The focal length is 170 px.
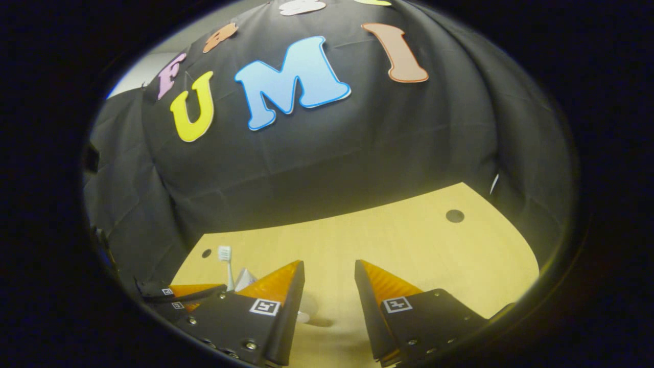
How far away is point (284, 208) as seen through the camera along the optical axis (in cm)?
62.0

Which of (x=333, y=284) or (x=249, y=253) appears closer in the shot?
(x=333, y=284)

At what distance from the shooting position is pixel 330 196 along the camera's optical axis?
55.8 cm

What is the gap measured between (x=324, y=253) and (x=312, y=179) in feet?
0.876

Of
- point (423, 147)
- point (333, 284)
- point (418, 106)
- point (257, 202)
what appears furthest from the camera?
point (257, 202)

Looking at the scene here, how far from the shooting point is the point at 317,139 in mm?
467

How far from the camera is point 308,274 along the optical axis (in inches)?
13.94

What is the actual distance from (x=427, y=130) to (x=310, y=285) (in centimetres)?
57.1

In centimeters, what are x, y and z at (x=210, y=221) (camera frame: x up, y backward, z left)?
(-12.8, -75.6, 60.5)

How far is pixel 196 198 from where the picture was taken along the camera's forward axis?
27.53 inches

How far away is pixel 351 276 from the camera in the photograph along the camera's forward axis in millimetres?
321

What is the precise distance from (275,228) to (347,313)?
0.412m

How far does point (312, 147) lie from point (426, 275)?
47.9 centimetres

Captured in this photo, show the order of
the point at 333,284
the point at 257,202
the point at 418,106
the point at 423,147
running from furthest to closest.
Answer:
the point at 257,202
the point at 423,147
the point at 418,106
the point at 333,284

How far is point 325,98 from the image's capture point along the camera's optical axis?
393mm

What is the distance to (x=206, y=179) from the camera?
62.6 cm

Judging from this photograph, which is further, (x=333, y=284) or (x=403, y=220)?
(x=403, y=220)

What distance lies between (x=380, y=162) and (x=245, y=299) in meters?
0.496

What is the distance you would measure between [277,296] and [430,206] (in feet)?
1.619

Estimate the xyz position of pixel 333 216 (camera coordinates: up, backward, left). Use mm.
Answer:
(-65, -594, -39)

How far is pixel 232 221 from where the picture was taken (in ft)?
2.411

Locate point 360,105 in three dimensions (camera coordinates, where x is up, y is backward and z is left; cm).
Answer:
(29.5, -38.5, -10.6)

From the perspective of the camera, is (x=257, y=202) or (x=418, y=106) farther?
(x=257, y=202)
